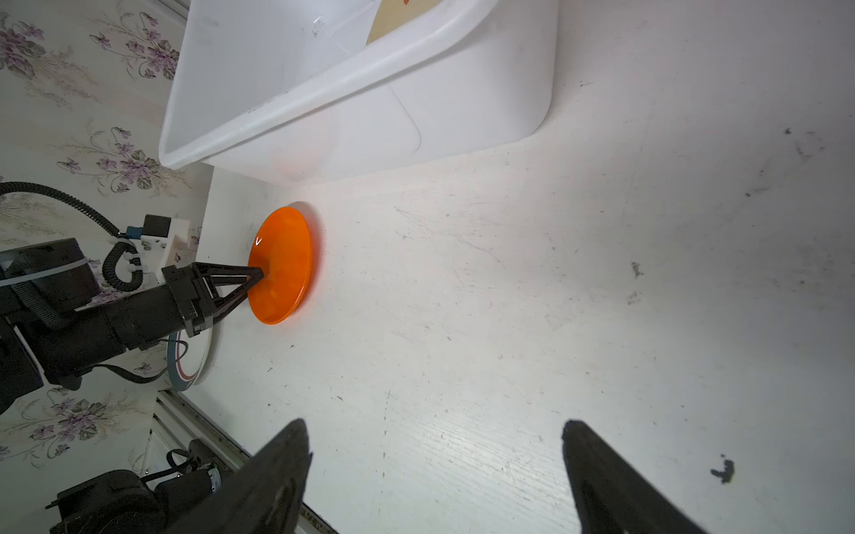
Input: Which way, closer to the camera or farther from it, must the orange plate at x=282, y=266 be carried to arrive at the plastic bin at x=323, y=96?
Output: Closer
Input: Relative to the orange plate at x=282, y=266, is the plastic bin at x=323, y=96 up or down in the image?
Output: Up
Input: OK, so which way does the plastic bin at x=323, y=96 need to be slid to line up with the gripper, left or right in this view?
Output: Right
Input: Holding the camera still, in which sideways direction must the orange plate at x=282, y=266 be moved to be centred in the image?
Output: Right
